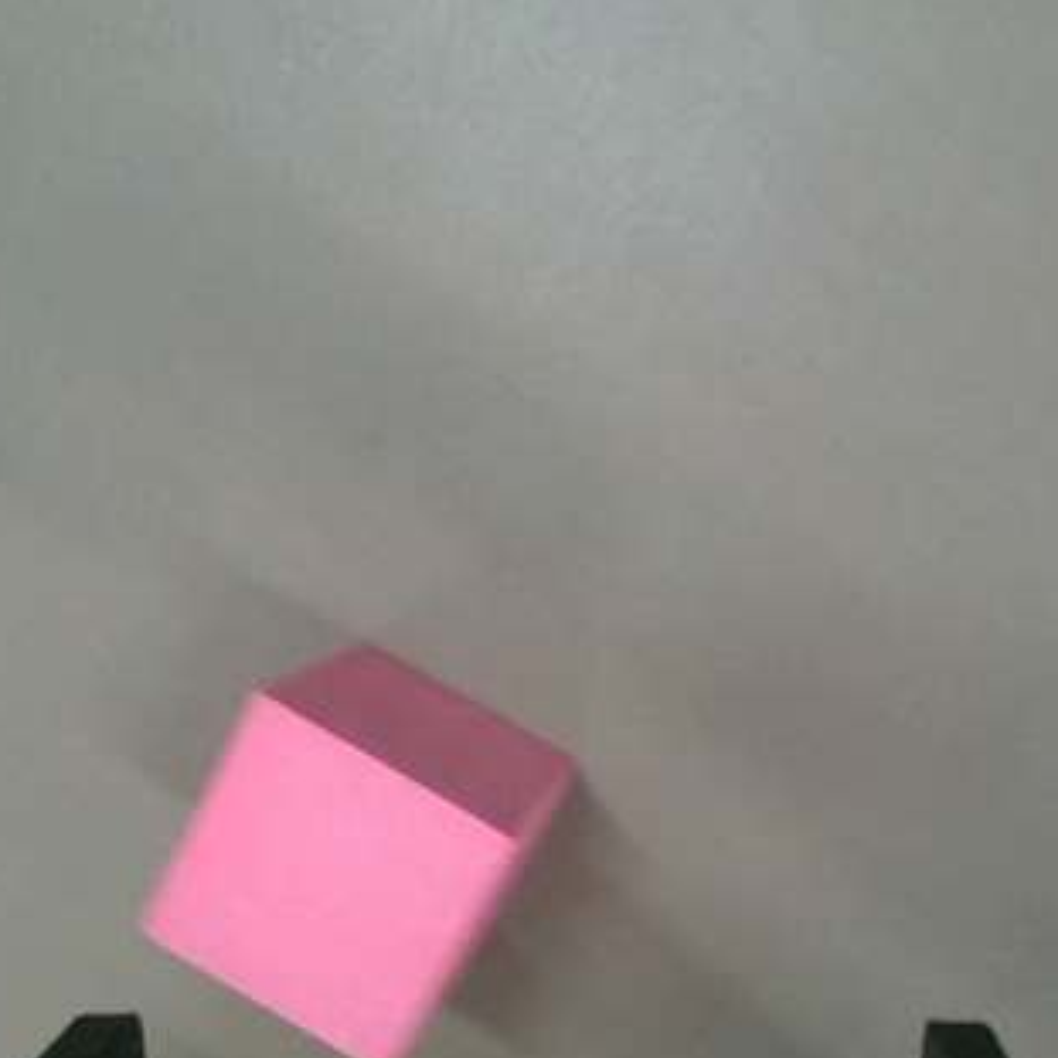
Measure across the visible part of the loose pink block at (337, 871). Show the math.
True span ≈ 7.9 cm
Edge pixels: (260, 1003), (444, 689)
Span in the image = √((444 - 260)² + (1003 - 689)²) = 364 px
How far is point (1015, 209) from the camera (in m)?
0.28
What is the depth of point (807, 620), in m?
0.30
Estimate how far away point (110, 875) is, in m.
0.34
